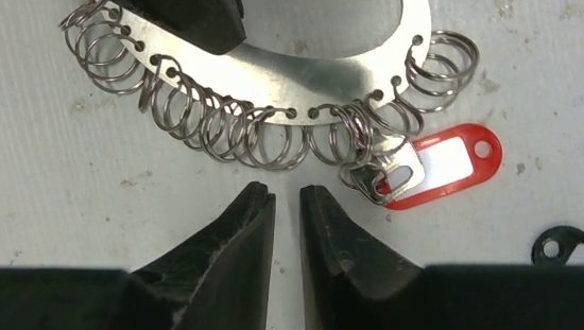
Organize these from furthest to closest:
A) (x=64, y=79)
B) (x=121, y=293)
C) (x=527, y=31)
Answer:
1. (x=64, y=79)
2. (x=527, y=31)
3. (x=121, y=293)

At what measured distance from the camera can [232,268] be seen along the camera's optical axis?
0.267ft

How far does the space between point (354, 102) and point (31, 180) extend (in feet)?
0.450

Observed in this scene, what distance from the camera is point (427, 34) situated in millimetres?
162

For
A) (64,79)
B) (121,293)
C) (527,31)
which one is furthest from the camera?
(64,79)

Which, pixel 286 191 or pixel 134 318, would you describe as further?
pixel 286 191

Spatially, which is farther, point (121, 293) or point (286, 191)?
point (286, 191)

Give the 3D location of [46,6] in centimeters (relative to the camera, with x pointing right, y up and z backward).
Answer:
(-9.9, 6.4, -18.1)

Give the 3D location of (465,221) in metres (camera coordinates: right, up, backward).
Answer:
(0.064, -0.021, -0.170)

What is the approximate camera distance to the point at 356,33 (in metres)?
0.166

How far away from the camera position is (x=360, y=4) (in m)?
0.165

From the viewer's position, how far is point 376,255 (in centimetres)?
8.7

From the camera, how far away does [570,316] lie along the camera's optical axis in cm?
3.3

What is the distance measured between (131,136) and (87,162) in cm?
2.2

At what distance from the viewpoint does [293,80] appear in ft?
0.561

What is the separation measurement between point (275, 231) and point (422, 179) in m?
0.059

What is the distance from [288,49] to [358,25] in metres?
0.027

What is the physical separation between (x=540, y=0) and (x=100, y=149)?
6.87 inches

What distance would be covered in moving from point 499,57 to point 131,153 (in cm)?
14.4

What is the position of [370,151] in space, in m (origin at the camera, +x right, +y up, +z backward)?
(0.029, 0.005, -0.171)

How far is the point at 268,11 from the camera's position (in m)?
0.170

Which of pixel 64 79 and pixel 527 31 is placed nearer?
pixel 527 31

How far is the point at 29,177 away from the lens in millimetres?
193
